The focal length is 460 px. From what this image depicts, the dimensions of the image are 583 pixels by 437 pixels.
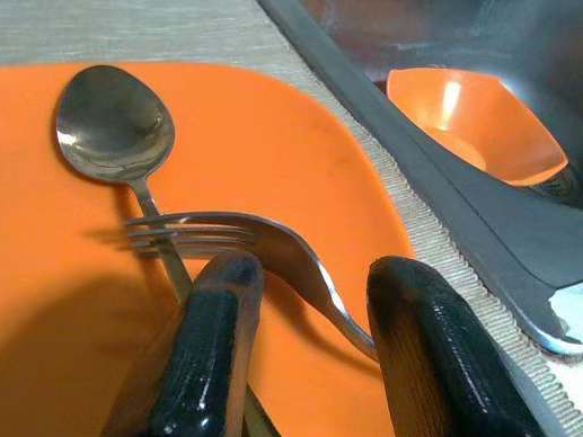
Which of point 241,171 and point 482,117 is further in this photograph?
point 482,117

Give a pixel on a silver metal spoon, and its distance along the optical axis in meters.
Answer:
(113, 127), 0.174 meters

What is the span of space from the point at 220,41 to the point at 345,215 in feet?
0.498

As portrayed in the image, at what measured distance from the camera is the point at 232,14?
291 mm

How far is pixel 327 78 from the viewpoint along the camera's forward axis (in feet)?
0.851

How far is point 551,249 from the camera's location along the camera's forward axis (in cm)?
19.4

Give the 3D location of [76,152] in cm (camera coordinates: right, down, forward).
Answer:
(-7.9, -2.4, 16.4)

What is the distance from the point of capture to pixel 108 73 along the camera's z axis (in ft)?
0.624

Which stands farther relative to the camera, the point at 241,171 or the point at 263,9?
the point at 263,9

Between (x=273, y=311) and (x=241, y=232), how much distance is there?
0.028 metres

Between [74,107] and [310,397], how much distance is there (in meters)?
0.140

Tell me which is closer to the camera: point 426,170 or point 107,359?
point 107,359

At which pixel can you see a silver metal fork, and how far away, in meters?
(248, 240), 0.149 meters

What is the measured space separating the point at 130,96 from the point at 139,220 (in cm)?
6.5

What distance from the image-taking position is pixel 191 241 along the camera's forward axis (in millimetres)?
148

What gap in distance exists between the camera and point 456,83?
0.575m

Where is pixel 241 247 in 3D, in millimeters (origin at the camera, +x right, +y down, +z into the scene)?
(-16, 10, 150)

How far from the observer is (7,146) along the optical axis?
0.536 ft

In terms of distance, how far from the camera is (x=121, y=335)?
0.415 ft
